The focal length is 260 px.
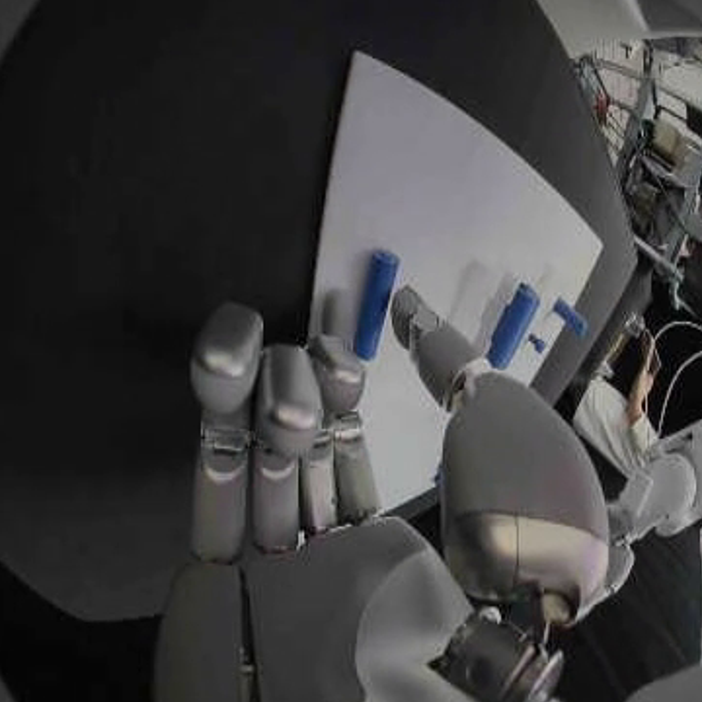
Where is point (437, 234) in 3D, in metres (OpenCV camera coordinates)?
(0.049, -0.054, 0.140)

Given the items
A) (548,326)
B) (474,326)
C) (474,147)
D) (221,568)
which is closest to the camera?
(221,568)

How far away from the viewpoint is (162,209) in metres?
0.08

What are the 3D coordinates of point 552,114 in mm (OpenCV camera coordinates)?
(137, -139, 121)

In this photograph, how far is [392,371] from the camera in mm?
185

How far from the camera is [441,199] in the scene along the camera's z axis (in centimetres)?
12.9

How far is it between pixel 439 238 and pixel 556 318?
0.26m

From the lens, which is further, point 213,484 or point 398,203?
point 398,203

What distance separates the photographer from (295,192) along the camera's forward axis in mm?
104

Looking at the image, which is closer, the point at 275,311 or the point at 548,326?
the point at 275,311

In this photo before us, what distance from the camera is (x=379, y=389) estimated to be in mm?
188

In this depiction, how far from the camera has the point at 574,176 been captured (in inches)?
6.31

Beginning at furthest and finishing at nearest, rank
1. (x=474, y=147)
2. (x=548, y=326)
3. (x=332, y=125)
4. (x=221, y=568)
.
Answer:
(x=548, y=326) → (x=474, y=147) → (x=332, y=125) → (x=221, y=568)

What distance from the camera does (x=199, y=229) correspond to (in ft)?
0.31

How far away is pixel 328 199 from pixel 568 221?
0.23 m

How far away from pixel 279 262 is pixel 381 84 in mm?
77

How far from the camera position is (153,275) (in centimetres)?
9.3

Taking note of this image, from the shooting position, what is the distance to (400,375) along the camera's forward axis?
0.19 metres

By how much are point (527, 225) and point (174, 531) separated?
362 mm

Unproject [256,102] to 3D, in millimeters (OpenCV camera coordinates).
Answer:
(-37, -73, 78)

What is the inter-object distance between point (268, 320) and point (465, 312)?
13.9 cm

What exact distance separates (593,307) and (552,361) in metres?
0.13

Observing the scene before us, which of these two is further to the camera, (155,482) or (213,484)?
(155,482)
